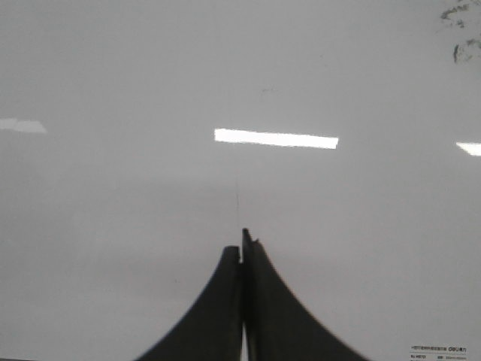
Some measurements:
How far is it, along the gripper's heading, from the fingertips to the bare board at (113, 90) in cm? 22.1 centimeters.
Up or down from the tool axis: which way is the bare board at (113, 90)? Up.
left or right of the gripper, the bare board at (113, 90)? Left.
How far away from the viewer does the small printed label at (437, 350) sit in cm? 32.4 centimeters.
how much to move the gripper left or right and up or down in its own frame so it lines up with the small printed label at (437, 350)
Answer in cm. 16.9 centimeters to the right, 18.8 centimeters down.
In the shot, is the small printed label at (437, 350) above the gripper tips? No.
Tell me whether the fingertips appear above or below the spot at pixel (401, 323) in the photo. Above.
